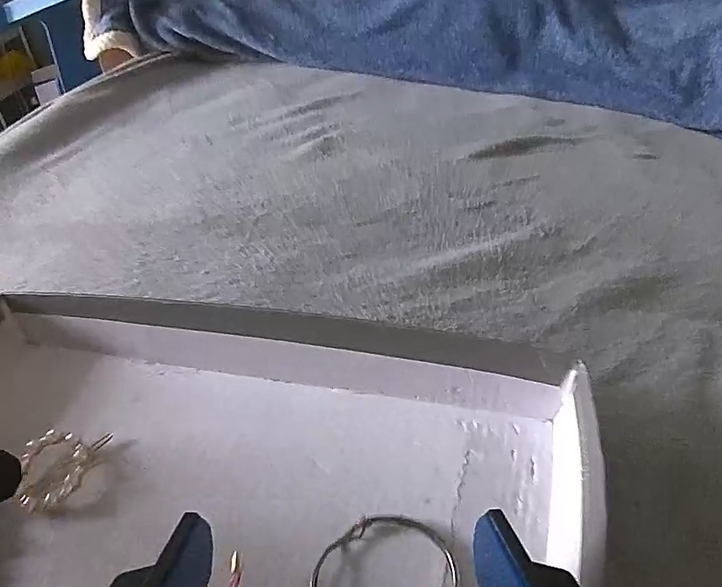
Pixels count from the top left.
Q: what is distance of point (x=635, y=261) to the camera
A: 28.9 centimetres
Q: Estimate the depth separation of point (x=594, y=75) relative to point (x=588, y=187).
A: 24.1 centimetres
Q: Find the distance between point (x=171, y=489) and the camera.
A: 17.6 centimetres
